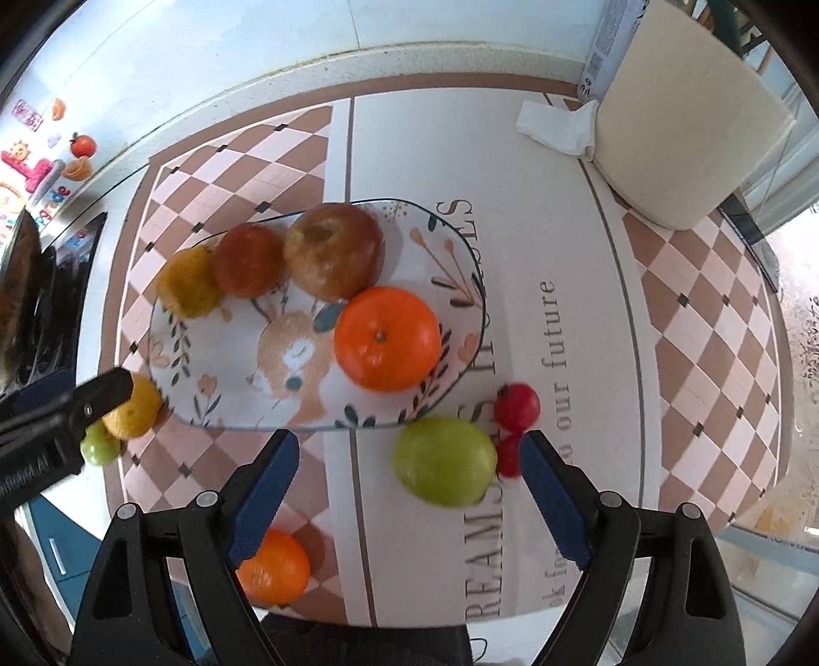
Question: Where would you grab the plate at (257, 363), its right or left side, to pull it in toward the middle of the image?
Answer: right

Question: Scanning sideways across the image, starting from which edge, left or right, would the plate at (257, 363) turn up sooner?
Answer: left

